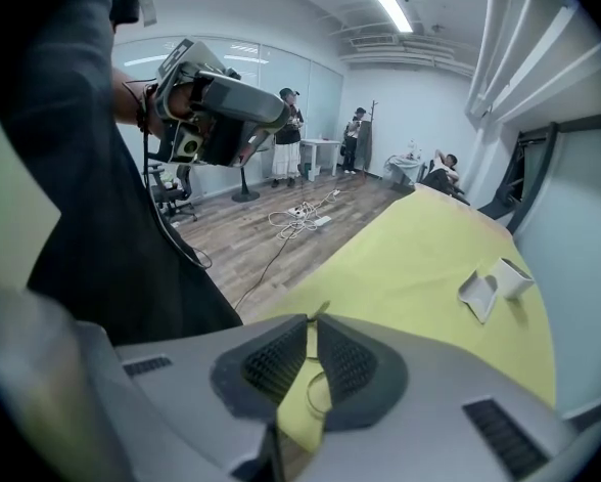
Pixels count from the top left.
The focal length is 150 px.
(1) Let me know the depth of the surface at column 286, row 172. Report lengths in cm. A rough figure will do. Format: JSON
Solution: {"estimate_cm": 240}
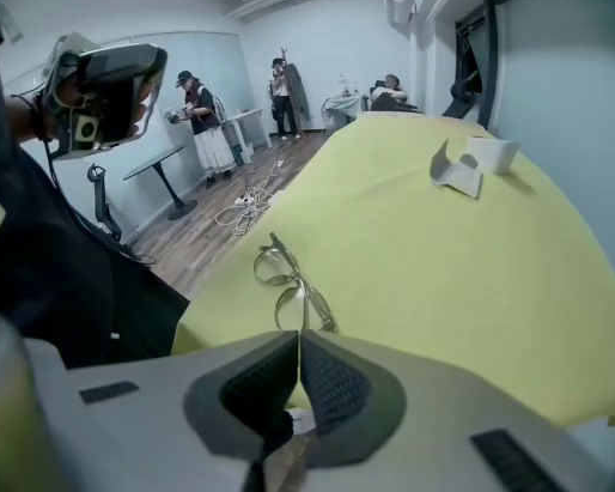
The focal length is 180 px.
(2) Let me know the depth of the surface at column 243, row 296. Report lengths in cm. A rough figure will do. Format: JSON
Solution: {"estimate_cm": 19}
